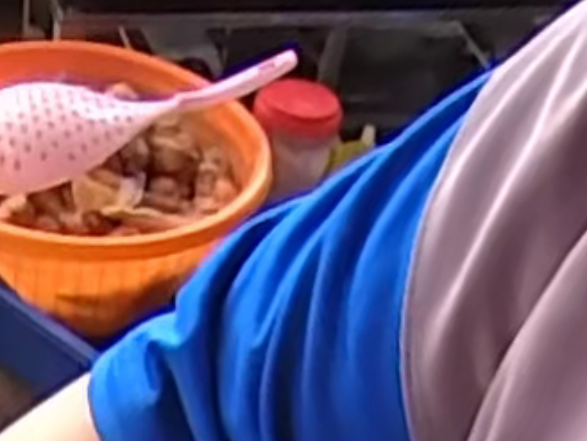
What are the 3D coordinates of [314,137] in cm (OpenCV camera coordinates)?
(2.0, -8.4, 133.1)

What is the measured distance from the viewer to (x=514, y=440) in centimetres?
27.5

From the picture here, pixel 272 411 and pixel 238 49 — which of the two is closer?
pixel 272 411

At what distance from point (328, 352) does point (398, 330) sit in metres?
0.025

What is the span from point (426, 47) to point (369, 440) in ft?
5.150

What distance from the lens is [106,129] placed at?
1219 mm

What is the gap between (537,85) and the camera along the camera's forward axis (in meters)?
0.293

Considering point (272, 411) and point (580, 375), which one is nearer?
point (580, 375)

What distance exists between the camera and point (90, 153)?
1216 mm

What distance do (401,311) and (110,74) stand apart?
3.568 feet

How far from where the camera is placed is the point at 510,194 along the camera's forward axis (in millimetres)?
287

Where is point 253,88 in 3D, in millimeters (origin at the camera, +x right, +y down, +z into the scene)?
(-39, -129, 1281)

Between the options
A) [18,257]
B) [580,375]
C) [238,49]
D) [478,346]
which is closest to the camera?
[580,375]

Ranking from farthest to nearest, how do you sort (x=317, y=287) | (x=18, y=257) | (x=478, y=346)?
(x=18, y=257)
(x=317, y=287)
(x=478, y=346)

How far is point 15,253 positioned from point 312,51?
0.636m

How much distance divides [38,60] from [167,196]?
0.216 m

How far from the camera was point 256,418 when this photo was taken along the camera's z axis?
13.74 inches

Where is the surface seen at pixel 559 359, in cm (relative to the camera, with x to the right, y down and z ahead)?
(5.1, 2.6, 26.5)

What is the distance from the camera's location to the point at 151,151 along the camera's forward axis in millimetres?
1274

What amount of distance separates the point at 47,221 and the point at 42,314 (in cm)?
8.7

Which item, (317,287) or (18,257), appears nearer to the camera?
(317,287)

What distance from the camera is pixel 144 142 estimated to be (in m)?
1.263

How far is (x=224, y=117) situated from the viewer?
129.1cm
